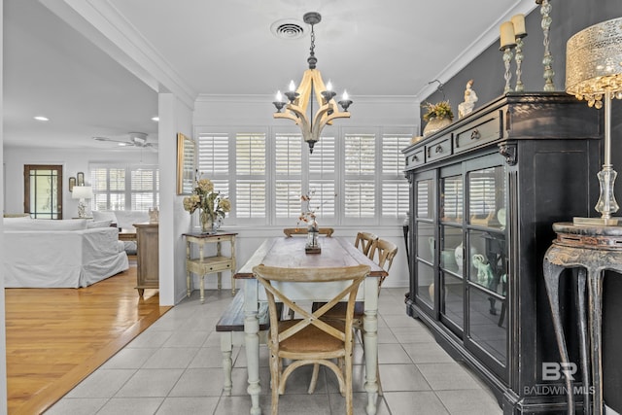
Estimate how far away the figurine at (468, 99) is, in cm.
259.7
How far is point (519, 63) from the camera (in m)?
2.01
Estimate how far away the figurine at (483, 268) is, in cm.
227.0
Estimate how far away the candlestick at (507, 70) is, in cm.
200.7
